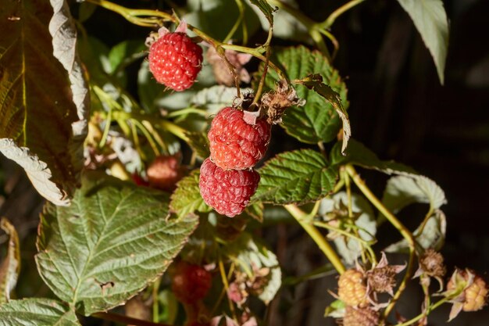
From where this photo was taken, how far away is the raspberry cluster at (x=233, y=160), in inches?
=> From where the picture was taken, the raspberry cluster at (x=233, y=160) is about 10.1 in away.
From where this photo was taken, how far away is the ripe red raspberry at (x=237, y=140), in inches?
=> From where the picture was taken, the ripe red raspberry at (x=237, y=140) is about 9.7 in away.
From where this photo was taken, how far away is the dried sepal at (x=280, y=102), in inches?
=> From where the picture was taken, the dried sepal at (x=280, y=102) is about 10.0 in away.
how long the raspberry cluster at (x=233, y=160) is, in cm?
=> The overall length of the raspberry cluster at (x=233, y=160) works out to 3.2 cm.
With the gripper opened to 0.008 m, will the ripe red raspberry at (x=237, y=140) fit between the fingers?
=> No
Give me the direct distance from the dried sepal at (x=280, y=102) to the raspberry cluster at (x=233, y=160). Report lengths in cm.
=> Taking depth into account, the dried sepal at (x=280, y=102) and the raspberry cluster at (x=233, y=160) are 2.3 cm apart.
